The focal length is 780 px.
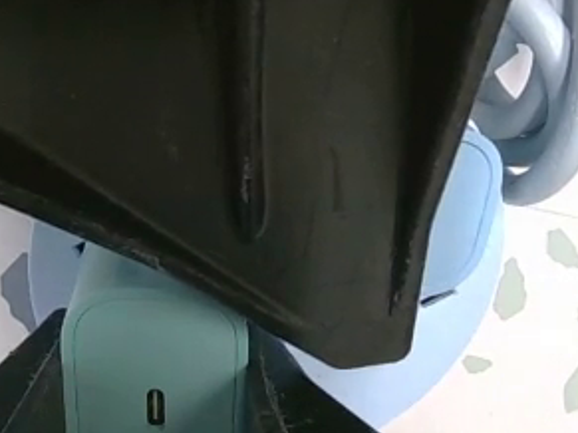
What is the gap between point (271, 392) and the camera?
0.102 metres

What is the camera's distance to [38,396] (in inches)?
3.88

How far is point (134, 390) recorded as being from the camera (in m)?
0.111

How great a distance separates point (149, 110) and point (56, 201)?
0.015 metres

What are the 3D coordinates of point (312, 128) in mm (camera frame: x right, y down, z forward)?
(2, -10, 88)

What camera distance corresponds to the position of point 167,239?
9.4cm

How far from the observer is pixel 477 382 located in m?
0.224

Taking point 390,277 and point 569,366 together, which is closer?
point 390,277

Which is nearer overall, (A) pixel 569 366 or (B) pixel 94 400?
(B) pixel 94 400

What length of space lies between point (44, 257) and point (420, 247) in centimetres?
11.0

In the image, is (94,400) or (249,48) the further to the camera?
(94,400)

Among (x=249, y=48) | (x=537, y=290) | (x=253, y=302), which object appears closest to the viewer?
(x=249, y=48)

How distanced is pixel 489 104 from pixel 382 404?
7.5 centimetres

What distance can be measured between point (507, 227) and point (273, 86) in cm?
15.9

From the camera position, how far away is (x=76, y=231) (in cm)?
8.7

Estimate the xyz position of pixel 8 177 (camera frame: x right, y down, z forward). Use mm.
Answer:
(-30, -4, 79)

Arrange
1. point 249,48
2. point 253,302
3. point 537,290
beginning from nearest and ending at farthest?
point 249,48, point 253,302, point 537,290

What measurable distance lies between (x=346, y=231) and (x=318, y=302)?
0.013 meters

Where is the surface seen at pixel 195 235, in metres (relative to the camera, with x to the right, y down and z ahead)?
(-0.012, 0.002, 0.095)

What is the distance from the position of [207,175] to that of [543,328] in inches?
6.58

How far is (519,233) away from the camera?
9.04 inches

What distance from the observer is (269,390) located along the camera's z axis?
103 millimetres

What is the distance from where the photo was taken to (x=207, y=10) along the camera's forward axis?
0.076 m
